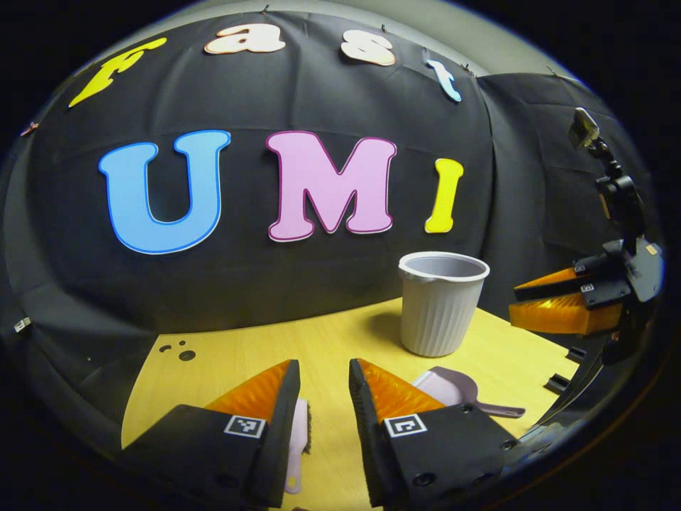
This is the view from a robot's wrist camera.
<question>Identify the one closer to the camera: the spot at pixel (311, 253) or the spot at pixel (324, 150).
(A) the spot at pixel (311, 253)
(B) the spot at pixel (324, 150)</question>
<answer>B</answer>
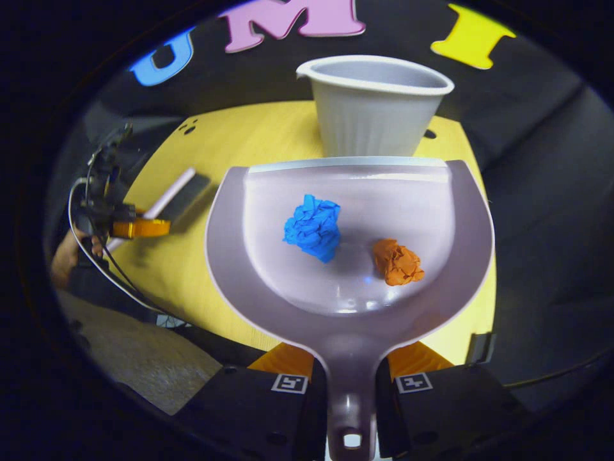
<question>Identify the one closer to the camera: the yellow wood-grain desktop at (245, 141) or the spot at pixel (384, 238).
(A) the yellow wood-grain desktop at (245, 141)
(B) the spot at pixel (384, 238)</question>
<answer>B</answer>
